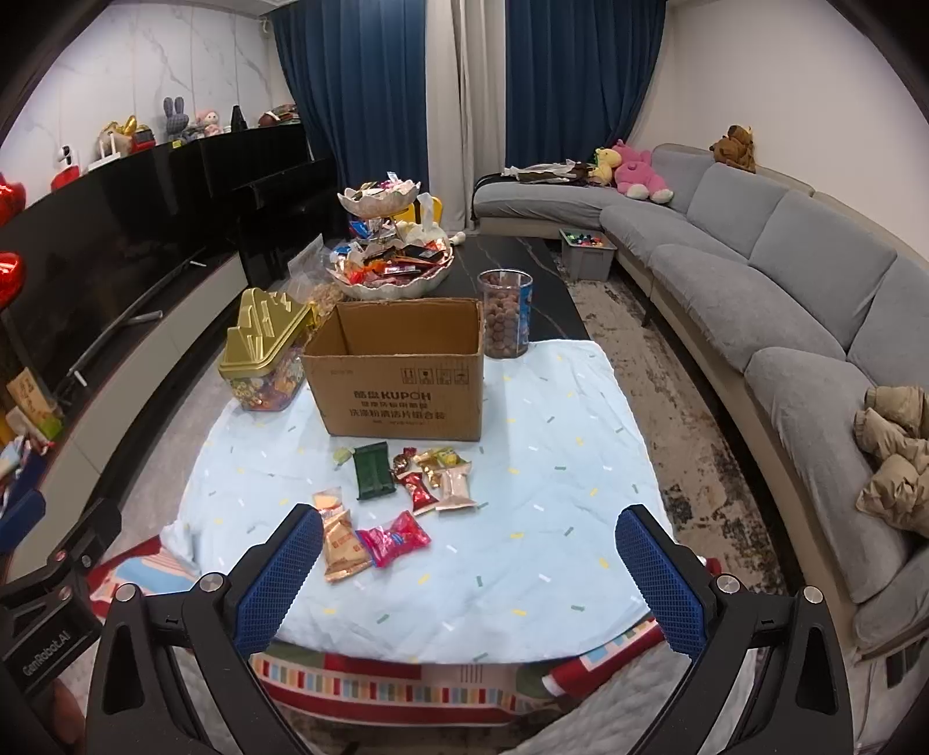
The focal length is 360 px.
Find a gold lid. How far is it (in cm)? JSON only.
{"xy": [272, 320], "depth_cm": 53.6}
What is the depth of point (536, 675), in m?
0.31
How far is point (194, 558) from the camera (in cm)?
34.8
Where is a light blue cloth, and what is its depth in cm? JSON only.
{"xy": [521, 578], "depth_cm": 35.5}
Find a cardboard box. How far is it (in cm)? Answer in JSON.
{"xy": [388, 368], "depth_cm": 41.8}
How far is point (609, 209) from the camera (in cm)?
166.2
